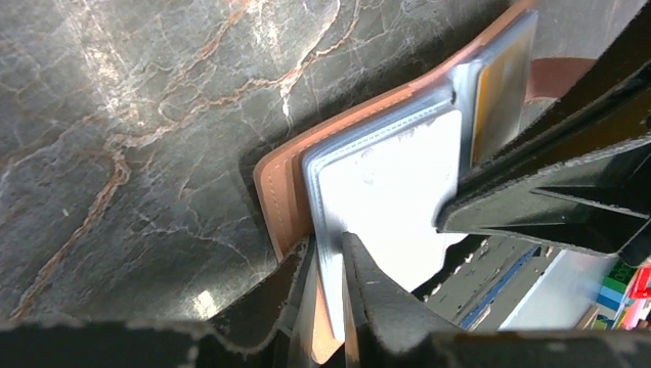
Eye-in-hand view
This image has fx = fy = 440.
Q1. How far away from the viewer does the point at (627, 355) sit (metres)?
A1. 0.032 metres

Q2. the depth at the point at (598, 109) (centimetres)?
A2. 15.7 centimetres

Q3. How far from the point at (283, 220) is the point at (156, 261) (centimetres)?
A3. 3.8 centimetres

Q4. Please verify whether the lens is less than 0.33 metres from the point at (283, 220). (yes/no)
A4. Yes

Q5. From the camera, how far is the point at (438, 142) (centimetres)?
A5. 15.9 centimetres

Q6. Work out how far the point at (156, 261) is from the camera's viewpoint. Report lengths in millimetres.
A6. 115 millimetres

